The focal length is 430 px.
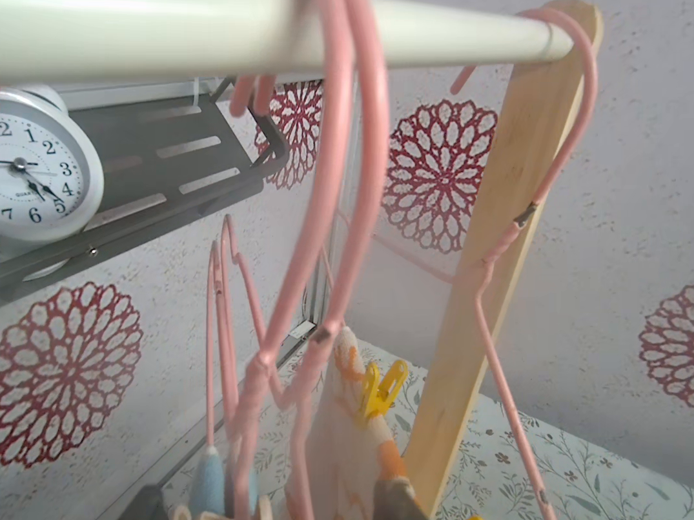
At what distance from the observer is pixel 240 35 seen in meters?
0.06

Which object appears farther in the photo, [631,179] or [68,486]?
[631,179]

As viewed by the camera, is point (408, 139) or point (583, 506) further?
point (408, 139)

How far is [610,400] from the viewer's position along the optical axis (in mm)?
662

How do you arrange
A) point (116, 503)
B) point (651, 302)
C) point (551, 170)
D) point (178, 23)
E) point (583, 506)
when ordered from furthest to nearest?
point (651, 302) → point (583, 506) → point (116, 503) → point (551, 170) → point (178, 23)

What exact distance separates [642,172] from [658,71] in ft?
0.34

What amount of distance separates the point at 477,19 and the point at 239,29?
0.08 meters

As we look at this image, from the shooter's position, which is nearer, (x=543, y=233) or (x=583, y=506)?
(x=583, y=506)

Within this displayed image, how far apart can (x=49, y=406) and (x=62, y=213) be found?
0.25m

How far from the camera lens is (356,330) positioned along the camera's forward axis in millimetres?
823

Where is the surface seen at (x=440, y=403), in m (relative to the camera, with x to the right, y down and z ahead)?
(0.052, 0.079, 0.266)

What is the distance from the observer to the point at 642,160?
554 millimetres

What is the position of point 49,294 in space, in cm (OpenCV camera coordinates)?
(-25.4, 2.8, 33.5)

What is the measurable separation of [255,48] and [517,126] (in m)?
0.15

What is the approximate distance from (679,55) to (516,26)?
482mm

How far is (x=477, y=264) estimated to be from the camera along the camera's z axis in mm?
215

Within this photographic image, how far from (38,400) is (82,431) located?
0.233 feet

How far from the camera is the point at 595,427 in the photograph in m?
0.68

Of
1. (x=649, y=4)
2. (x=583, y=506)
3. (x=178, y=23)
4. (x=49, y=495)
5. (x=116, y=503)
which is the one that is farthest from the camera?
(x=583, y=506)

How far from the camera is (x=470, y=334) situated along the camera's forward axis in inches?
9.28

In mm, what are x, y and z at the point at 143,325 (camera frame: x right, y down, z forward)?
(-225, 67, 447)

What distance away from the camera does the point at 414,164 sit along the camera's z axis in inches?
26.34

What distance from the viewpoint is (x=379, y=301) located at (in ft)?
2.57
